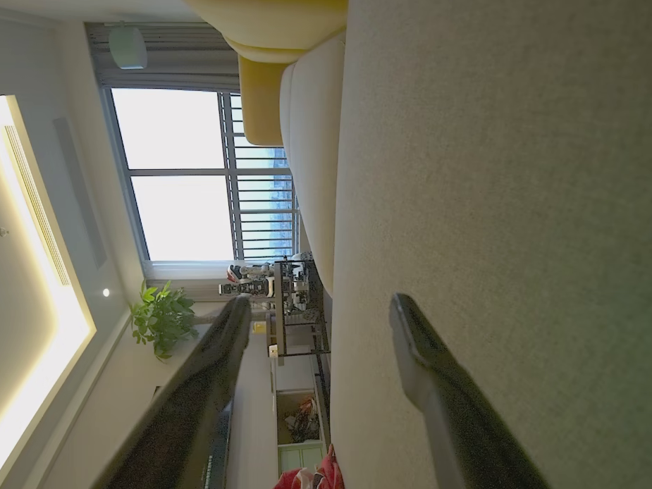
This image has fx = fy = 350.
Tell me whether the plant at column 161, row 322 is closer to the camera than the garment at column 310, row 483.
no
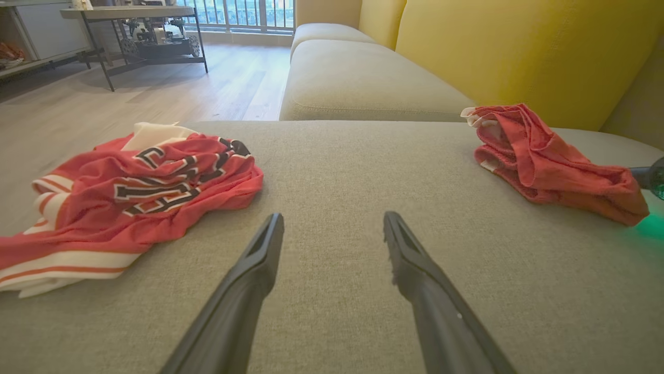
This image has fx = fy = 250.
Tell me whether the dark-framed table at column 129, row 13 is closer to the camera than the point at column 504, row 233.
no
